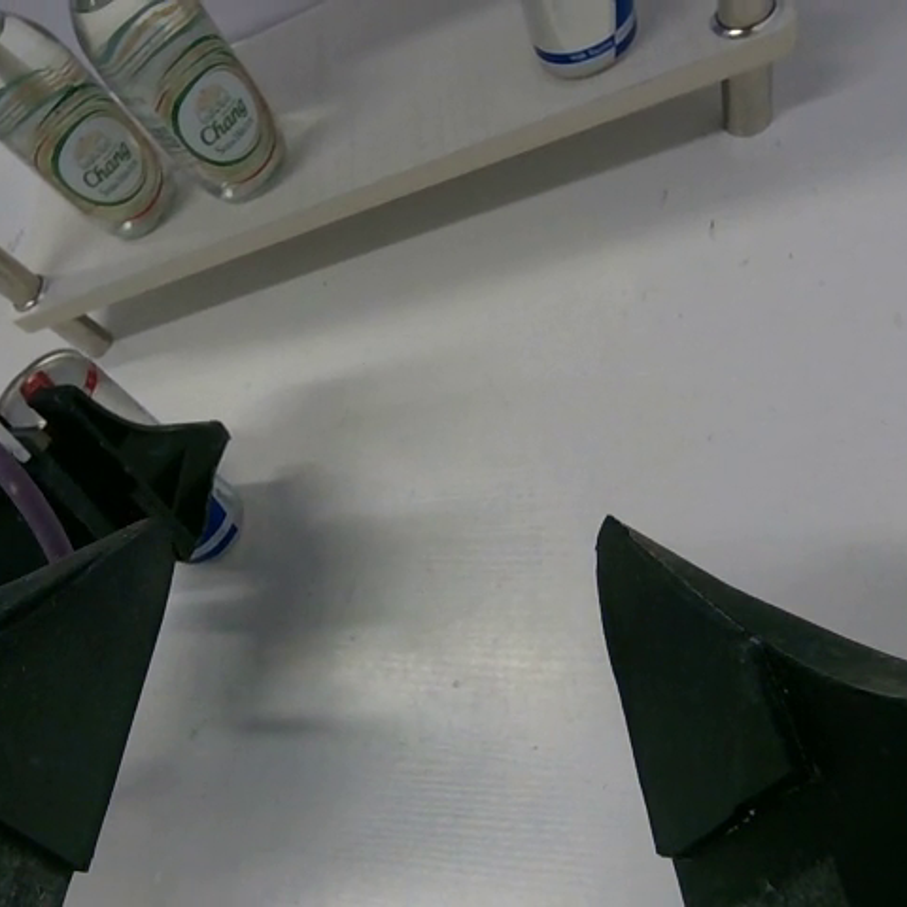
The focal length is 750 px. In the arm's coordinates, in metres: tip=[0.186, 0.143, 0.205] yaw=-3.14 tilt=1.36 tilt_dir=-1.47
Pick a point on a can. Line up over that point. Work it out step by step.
Can: at (582, 36)
Spot straight below the gripper: (592, 690)
Offset right in the picture ≈ 0.043 m
Offset up in the picture ≈ 0.294 m
Picture right, in the arm's axes = (cos(yaw), sin(yaw)) = (cos(-3.14), sin(-3.14)) = (-1.000, -0.002)
Picture up, in the arm's axes = (-sin(yaw), cos(yaw)) = (0.002, -1.000)
Move = offset right × picture right + offset up × picture up = 0.043 × (-1.000, -0.002) + 0.294 × (0.002, -1.000) = (-0.042, -0.294) m
New position = tip + move = (0.186, 0.143) + (-0.042, -0.294) = (0.144, -0.151) m
Length of the move = √((-0.042)² + (-0.294)²) = 0.297 m
Lined up before moving (within 0.02 m)? 0.297 ≥ 0.02, so no
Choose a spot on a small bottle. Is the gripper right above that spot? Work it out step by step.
Small bottle: at (157, 51)
Spot straight below the gripper: (592, 690)
Offset right in the picture ≈ -0.152 m
Offset up in the picture ≈ 0.291 m
Picture right, in the arm's axes = (cos(yaw), sin(yaw)) = (cos(-3.14), sin(-3.14)) = (-1.000, -0.002)
Picture up, in the arm's axes = (-sin(yaw), cos(yaw)) = (0.002, -1.000)
Move = offset right × picture right + offset up × picture up = -0.152 × (-1.000, -0.002) + 0.291 × (0.002, -1.000) = (0.153, -0.291) m
New position = tip + move = (0.186, 0.143) + (0.153, -0.291) = (0.339, -0.148) m
Length of the move = √(0.153² + (-0.291)²) = 0.329 m
Lined up (within 0.02 m)? 0.329 ≥ 0.02, so no
